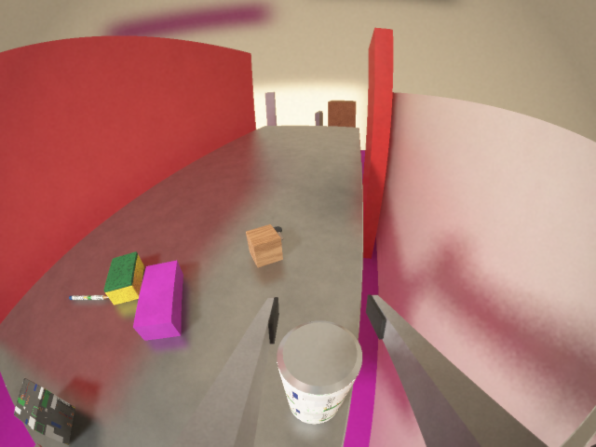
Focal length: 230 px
deeper object, the block @ 264,245 vs the can @ 318,369: The block
straight-line distance the sponge @ 124,278 to the block @ 264,245: 24.7 cm
the pen @ 88,297 compared to the spot at 430,170, nearer: The pen @ 88,297
estimated depth of the spot at 395,146: 127.4 cm
less depth (the sponge @ 124,278 vs the spot at 74,84): The sponge @ 124,278
